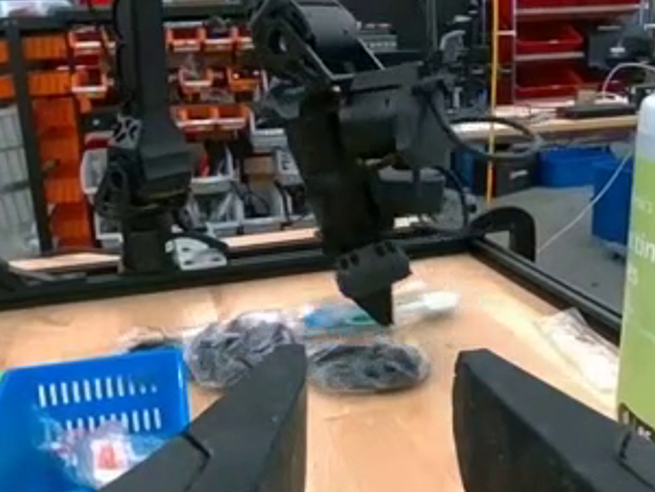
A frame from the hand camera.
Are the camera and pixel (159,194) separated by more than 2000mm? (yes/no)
no
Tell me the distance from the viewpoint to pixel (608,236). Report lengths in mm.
3153mm
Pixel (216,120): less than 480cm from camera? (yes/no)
yes
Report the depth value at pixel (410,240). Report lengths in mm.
822mm
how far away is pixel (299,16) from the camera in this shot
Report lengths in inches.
20.6in
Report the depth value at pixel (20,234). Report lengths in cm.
268.4cm
